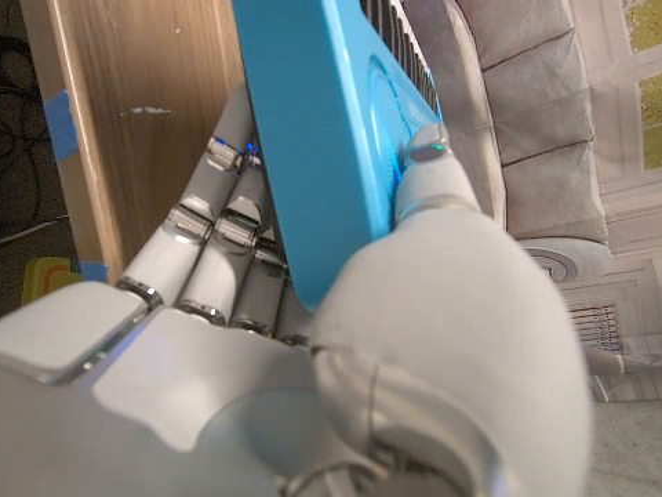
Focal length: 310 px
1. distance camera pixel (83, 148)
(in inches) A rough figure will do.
approximately 5 inches
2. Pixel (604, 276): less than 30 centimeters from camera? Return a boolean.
false
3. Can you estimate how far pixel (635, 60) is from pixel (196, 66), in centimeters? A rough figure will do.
approximately 76 centimeters
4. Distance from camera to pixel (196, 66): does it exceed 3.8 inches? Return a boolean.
true
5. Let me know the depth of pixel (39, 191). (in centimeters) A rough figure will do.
approximately 76 centimeters
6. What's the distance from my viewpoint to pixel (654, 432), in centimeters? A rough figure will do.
approximately 65 centimeters
